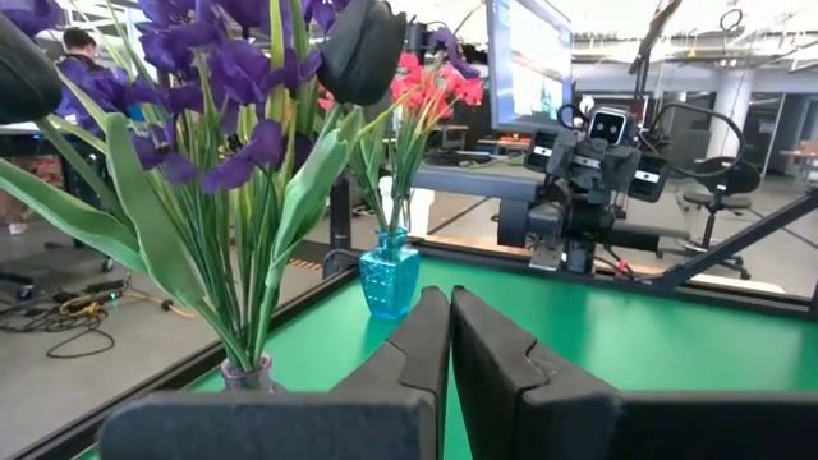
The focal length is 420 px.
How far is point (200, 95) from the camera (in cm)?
18.9
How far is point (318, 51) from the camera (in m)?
0.178
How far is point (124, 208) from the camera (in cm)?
19.0
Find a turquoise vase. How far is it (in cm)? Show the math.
Pixel: (390, 262)
Edge pixels: (390, 233), (390, 320)
Size in the image = 320 - 233 = 87 px
Actual size ≈ 12.4 cm
Depth = focal length * actual size / size in the image = 420 * 12.4 / 87 = 59.9 cm
